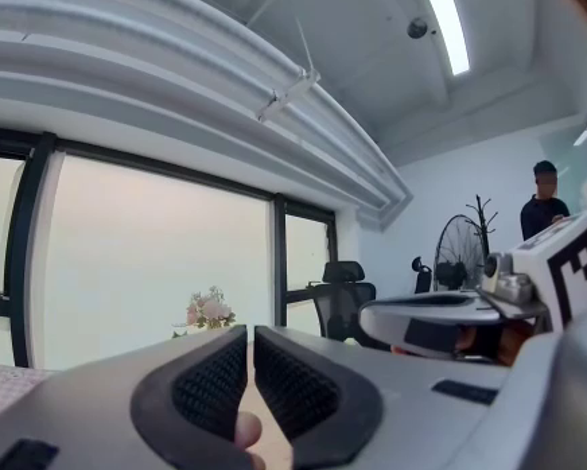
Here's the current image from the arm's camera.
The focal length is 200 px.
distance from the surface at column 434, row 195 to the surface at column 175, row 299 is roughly 318.7 centimetres
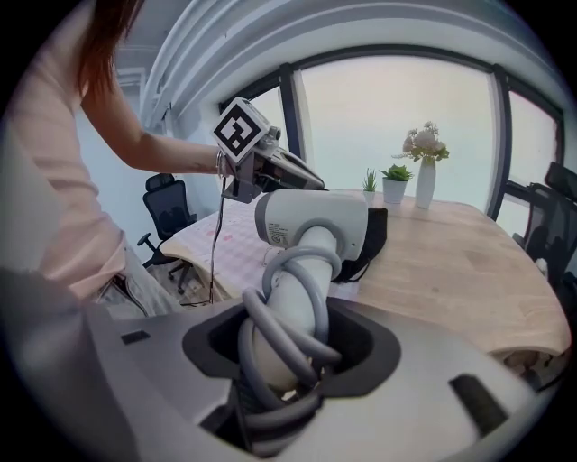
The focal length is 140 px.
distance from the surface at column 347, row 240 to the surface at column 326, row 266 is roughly 3.5 centimetres
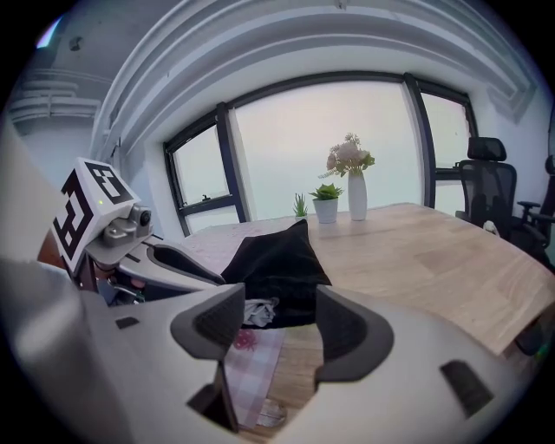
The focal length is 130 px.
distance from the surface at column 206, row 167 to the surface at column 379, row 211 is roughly 149.5 centimetres
